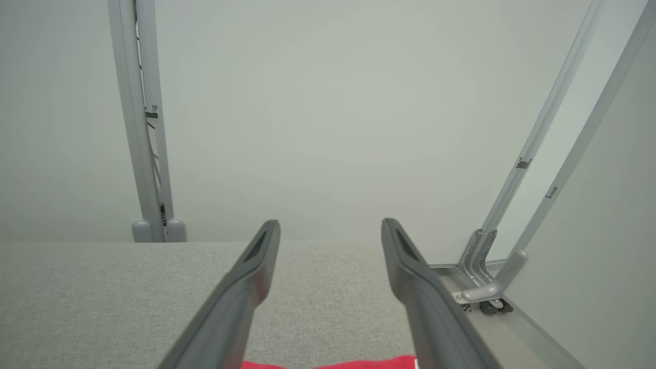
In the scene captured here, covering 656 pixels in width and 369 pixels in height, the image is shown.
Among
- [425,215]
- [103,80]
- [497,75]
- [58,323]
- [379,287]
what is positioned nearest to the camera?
[58,323]

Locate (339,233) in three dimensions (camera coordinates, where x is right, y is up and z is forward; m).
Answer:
(0.032, -0.084, 0.722)

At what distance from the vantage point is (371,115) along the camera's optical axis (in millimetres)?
586

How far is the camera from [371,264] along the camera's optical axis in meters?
0.375

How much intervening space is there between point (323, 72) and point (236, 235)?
0.445 metres

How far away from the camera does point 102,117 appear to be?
47.7 centimetres

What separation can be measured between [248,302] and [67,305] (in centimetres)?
26.9

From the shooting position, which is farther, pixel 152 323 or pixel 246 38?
pixel 246 38

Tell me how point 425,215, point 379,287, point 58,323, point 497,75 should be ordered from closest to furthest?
point 58,323, point 379,287, point 497,75, point 425,215

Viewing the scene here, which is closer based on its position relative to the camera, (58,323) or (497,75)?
(58,323)

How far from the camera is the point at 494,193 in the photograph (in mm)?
757

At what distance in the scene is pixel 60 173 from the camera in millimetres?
503

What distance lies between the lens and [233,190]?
60.7 cm

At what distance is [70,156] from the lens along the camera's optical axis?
49.5cm

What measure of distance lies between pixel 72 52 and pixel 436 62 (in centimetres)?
70.9

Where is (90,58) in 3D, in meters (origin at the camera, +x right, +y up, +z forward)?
(-0.425, 0.261, 0.433)

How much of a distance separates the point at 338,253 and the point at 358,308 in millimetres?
101

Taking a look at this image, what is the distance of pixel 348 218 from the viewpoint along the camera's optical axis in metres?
0.702

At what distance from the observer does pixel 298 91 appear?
1.755ft

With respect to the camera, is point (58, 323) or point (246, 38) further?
point (246, 38)

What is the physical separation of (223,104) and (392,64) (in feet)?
1.206

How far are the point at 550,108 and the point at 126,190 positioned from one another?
1067 mm

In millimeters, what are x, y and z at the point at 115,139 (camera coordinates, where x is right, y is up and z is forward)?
(-425, 130, 496)
